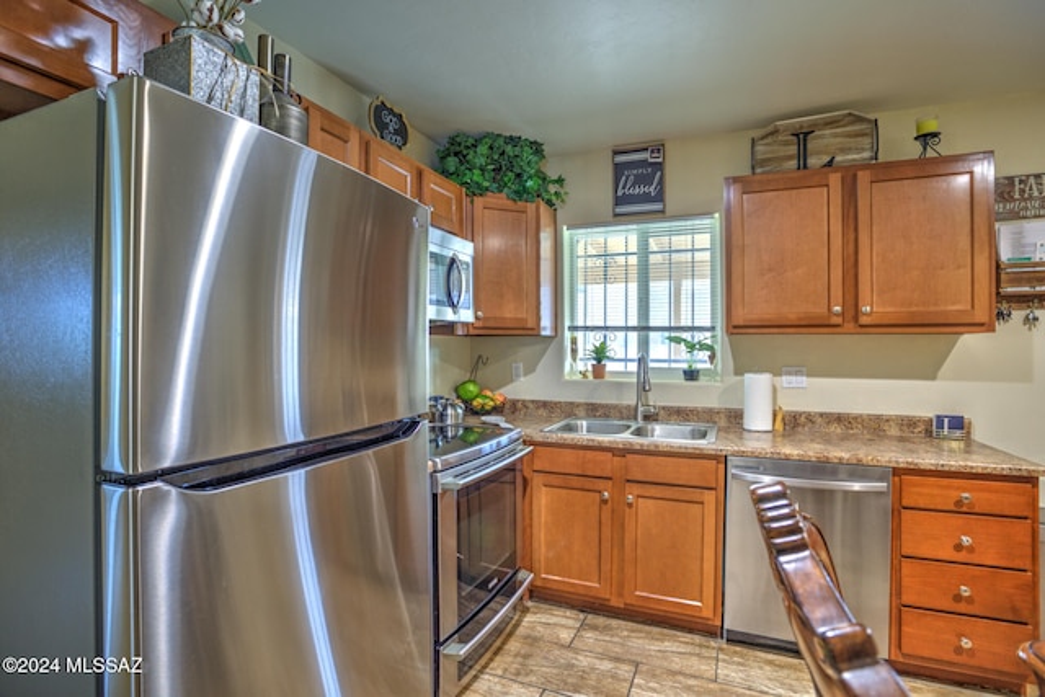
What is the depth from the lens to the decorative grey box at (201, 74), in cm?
112.2
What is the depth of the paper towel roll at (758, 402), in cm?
258.8
